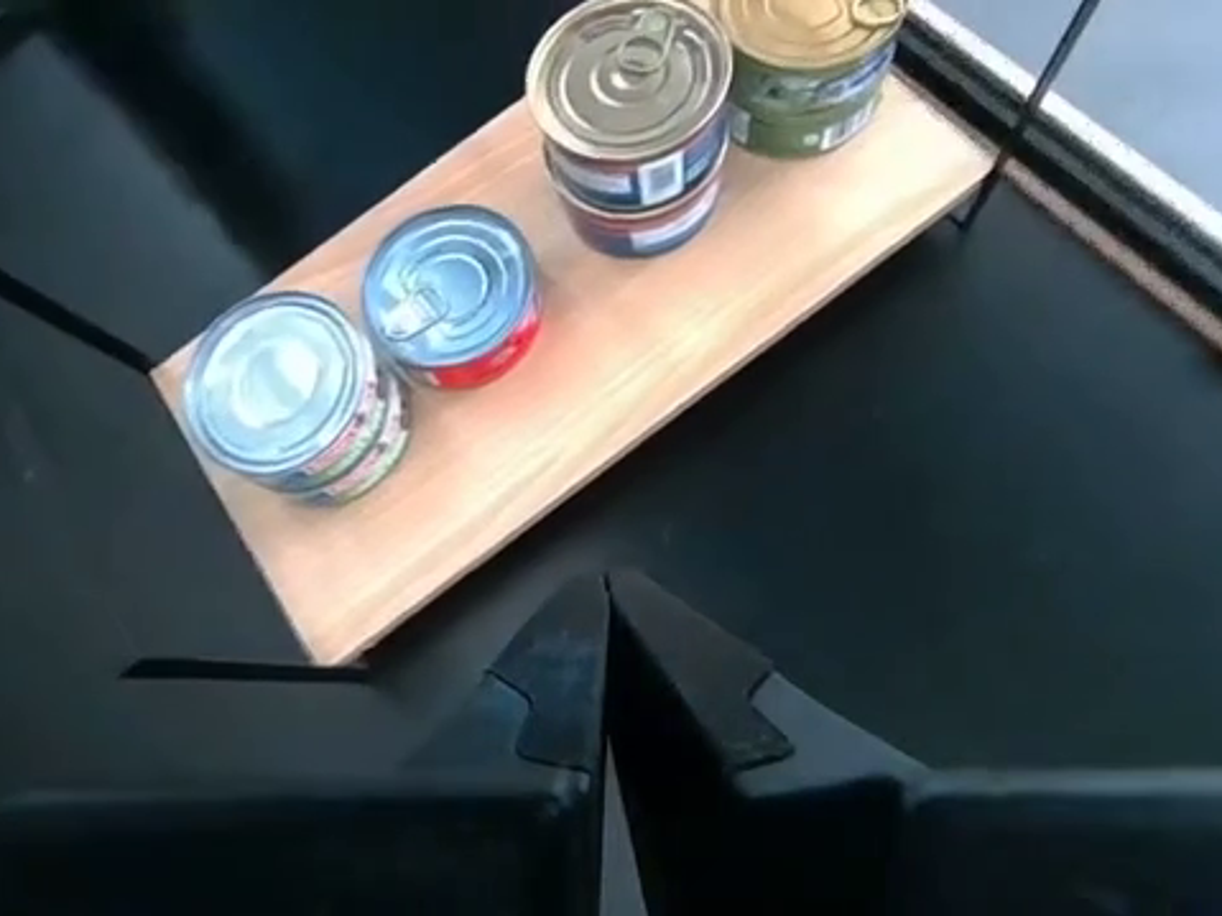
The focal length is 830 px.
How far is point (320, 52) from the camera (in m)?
0.557
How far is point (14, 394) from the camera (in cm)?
30.0
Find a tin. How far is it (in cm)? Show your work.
Location: (646, 233)
Edges: (571, 217), (711, 213)
Size in pixels = √((711 − 571)² + (217 − 213)²) = 140 px
Real size ≈ 6.8 cm
Depth = focal length × real size / size in pixels = 830 × 6.8 / 140 = 40.3 cm
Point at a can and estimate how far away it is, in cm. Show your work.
Location: (452, 279)
Edges: (444, 208), (457, 389)
Size in pixels = √((457 − 444)² + (389 − 208)²) = 181 px
Real size ≈ 8.8 cm
Depth = focal length × real size / size in pixels = 830 × 8.8 / 181 = 40.4 cm
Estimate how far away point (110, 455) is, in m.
0.344
